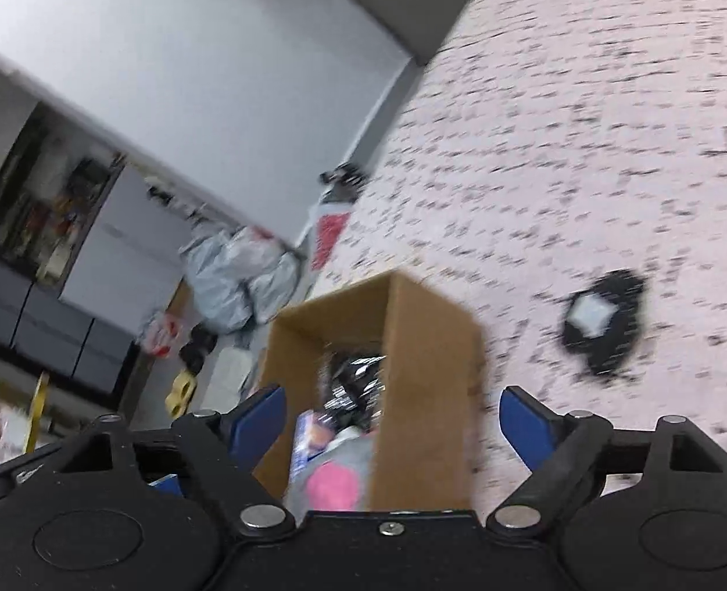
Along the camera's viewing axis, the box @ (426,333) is 26.0 centimetres out.
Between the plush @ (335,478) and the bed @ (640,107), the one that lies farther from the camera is the bed.
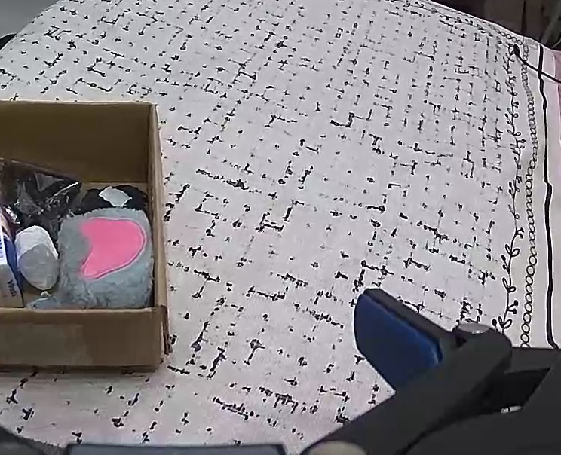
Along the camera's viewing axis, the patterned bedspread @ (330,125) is 59.6 centimetres out.
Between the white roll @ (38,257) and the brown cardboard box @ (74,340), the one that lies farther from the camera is the white roll.
